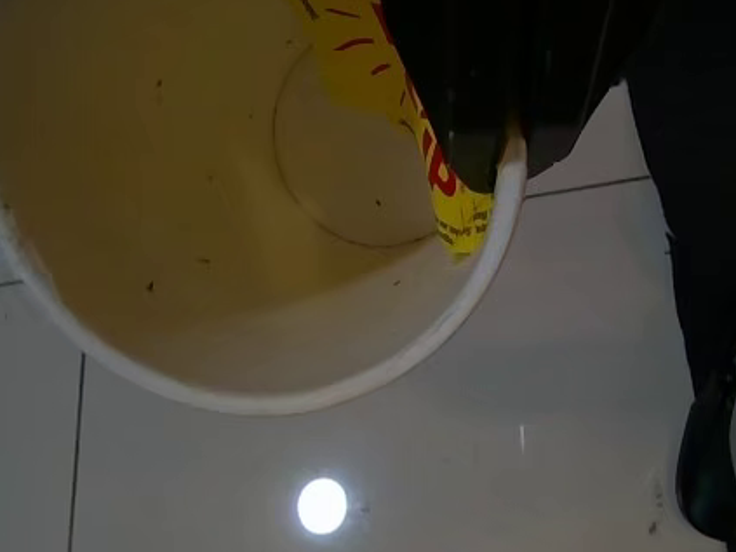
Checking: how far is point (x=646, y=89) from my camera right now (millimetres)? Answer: around 578 millimetres
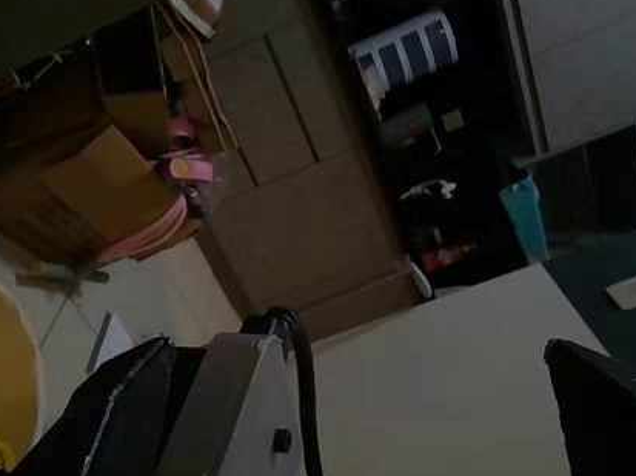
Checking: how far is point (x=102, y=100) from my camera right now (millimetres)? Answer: around 943 millimetres
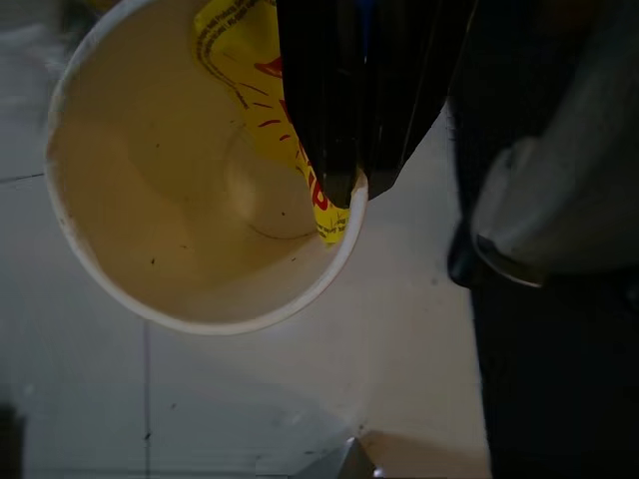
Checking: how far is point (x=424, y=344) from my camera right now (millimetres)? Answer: around 601 millimetres
